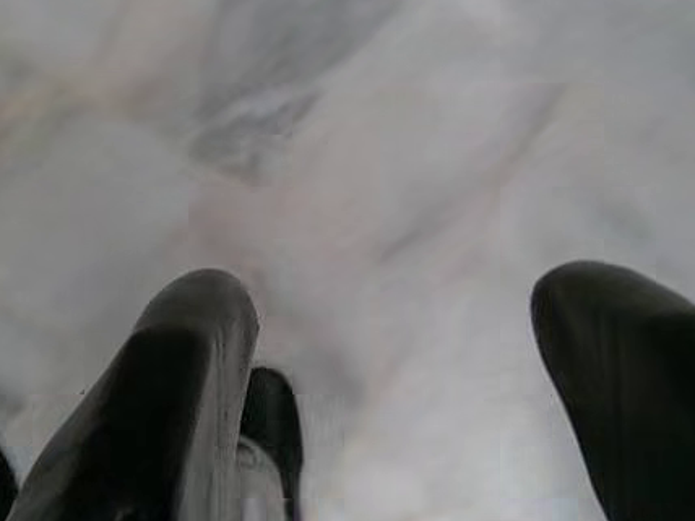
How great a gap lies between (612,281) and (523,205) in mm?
590

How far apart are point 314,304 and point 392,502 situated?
204mm

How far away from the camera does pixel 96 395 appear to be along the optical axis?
6.4cm

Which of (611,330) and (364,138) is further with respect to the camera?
(364,138)

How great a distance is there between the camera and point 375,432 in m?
0.65

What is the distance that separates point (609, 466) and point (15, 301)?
0.66 m

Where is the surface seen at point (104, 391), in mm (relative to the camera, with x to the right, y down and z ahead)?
(-24, 13, 64)

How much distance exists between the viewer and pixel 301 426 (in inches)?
25.39

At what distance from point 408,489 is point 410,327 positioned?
0.16 m

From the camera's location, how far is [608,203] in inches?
26.20

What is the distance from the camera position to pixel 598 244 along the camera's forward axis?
0.66 m

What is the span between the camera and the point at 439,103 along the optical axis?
2.172 feet

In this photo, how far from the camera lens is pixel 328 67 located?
2.166 ft

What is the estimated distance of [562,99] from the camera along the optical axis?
2.191 feet

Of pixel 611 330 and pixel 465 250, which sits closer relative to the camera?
pixel 611 330

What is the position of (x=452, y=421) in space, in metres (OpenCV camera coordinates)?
(0.100, 0.155, 0.653)

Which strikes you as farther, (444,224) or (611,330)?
(444,224)

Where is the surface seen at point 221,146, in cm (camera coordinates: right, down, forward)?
(-12.6, -11.4, 65.4)

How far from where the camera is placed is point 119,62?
661 mm

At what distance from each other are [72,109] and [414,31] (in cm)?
35.7

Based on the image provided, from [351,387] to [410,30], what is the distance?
0.36 metres
